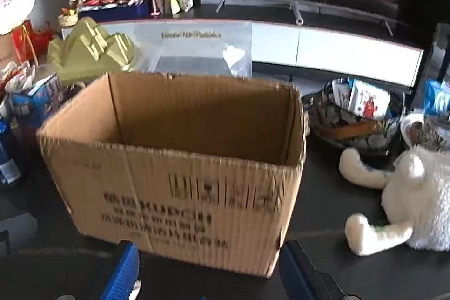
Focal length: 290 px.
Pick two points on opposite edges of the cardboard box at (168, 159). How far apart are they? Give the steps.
Real size ≈ 20.0 cm
Edges: (151, 252), (184, 75)
Size in the image = sqrt((184 - 151)^2 + (252 - 75)^2) = 180 px
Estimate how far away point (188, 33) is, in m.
0.428
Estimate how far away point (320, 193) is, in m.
0.375
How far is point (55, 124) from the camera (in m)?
0.255
